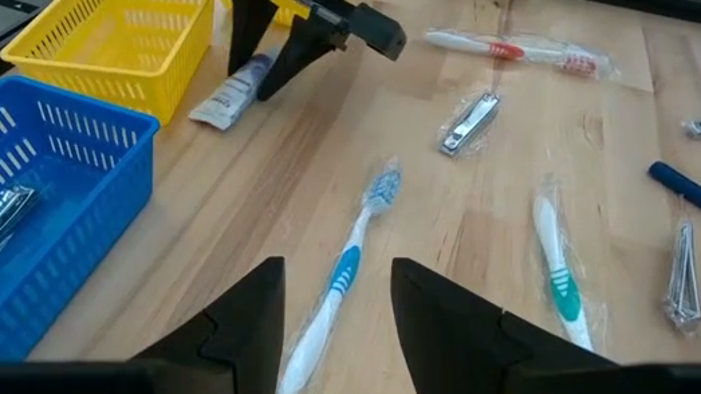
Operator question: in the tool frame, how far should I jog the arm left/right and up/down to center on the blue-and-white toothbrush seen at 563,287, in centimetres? right: 13.9 cm, down: 7.3 cm
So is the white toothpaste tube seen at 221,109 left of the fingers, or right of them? left
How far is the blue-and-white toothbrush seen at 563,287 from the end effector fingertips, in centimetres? 19.8 cm
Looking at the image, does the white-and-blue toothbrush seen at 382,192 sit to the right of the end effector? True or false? true
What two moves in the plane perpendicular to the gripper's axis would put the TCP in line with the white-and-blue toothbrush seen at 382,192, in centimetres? right: 4.3 cm, down: 3.4 cm
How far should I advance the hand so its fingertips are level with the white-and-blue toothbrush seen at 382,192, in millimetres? 174 mm
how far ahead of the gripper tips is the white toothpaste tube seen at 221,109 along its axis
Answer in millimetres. 234 mm
